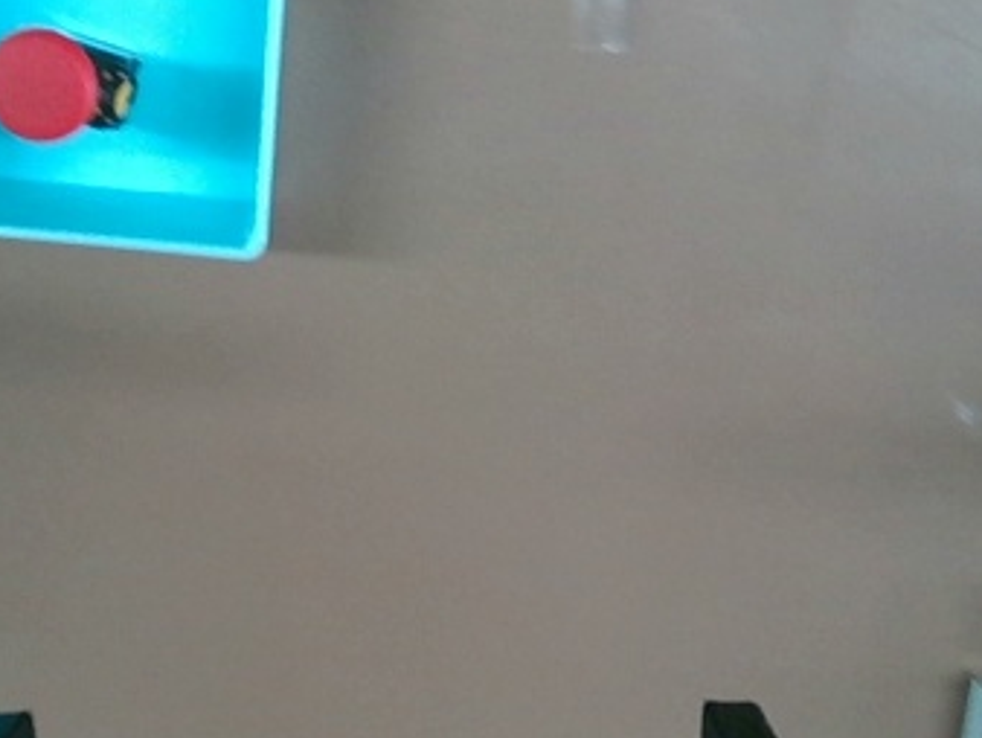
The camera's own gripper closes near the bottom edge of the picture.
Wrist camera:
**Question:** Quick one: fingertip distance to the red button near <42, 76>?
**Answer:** 289 mm.

